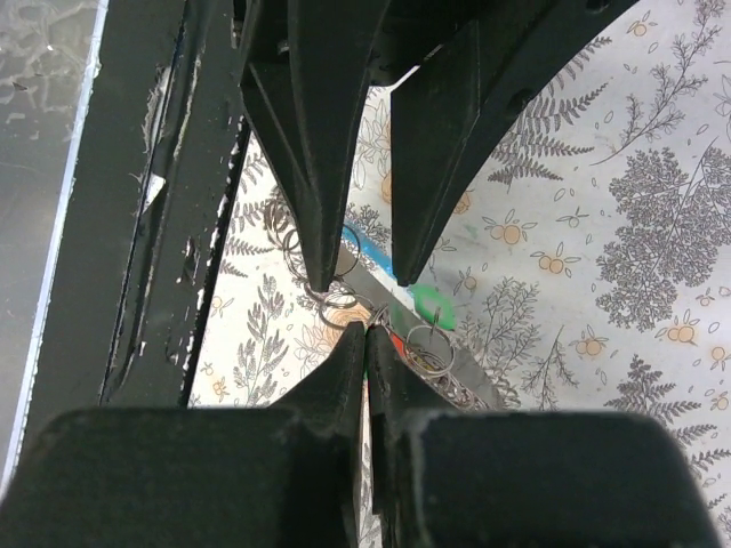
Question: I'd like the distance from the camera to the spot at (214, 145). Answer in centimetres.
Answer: It's roughly 32.5 centimetres from the lens.

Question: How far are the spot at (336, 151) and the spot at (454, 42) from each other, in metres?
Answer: Around 0.051 metres, point to point.

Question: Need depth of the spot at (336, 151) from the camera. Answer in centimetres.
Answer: Estimated at 12.3 centimetres.

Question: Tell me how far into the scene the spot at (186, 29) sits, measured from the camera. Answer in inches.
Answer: Roughly 12.7 inches.

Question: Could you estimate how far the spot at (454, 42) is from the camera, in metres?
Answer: 0.133 metres or so.

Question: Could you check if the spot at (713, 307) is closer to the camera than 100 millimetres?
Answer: no

